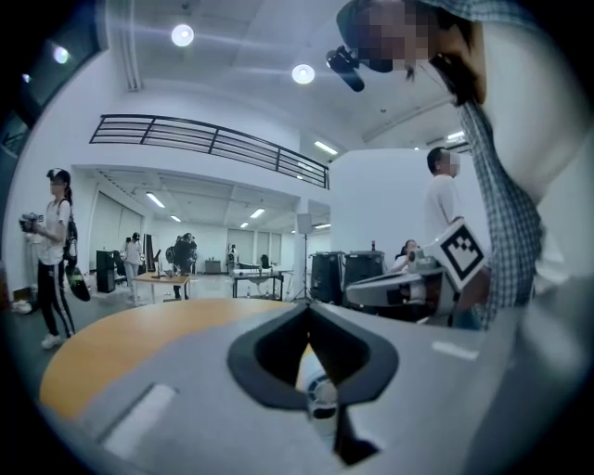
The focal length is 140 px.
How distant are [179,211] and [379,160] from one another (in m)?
5.545

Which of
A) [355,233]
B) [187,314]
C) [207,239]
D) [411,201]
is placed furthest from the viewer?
[207,239]

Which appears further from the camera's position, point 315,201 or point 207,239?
point 207,239

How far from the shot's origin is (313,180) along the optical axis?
3.406 m

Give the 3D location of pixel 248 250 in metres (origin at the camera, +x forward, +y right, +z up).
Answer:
(4.794, -1.819, -0.473)

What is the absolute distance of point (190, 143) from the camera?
1.796m

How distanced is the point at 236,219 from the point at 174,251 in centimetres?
254.8

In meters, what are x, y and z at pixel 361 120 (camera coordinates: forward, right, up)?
(3.273, 1.869, 3.521)

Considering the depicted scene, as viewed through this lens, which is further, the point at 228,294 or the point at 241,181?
the point at 228,294

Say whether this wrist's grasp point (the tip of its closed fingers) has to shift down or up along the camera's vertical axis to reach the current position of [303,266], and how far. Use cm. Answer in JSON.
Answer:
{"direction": "down", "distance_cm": 49.3}

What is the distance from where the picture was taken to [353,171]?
8.989 feet

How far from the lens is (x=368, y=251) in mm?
1765

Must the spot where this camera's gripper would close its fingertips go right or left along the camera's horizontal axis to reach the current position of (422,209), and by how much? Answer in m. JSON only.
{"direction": "right", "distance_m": 1.819}

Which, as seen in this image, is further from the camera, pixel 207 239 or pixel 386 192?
pixel 207 239

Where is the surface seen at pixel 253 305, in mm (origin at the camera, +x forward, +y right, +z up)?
(655, -233, -354)

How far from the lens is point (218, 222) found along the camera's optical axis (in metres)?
4.614

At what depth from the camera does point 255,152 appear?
2.426m

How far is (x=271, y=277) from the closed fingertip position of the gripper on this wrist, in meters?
2.374

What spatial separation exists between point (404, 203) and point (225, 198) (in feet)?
11.665

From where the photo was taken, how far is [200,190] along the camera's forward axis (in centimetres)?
252.7

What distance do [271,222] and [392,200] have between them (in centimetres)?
351.5

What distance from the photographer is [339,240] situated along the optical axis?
2903 millimetres

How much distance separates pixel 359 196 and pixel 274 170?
69.19 inches

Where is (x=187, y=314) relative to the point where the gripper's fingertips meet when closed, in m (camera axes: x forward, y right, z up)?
(0.344, -0.486, -0.276)

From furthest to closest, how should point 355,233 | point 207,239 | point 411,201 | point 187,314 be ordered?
1. point 207,239
2. point 355,233
3. point 411,201
4. point 187,314

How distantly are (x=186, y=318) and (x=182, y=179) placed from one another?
270.1cm

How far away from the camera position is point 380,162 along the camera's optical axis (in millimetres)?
2227
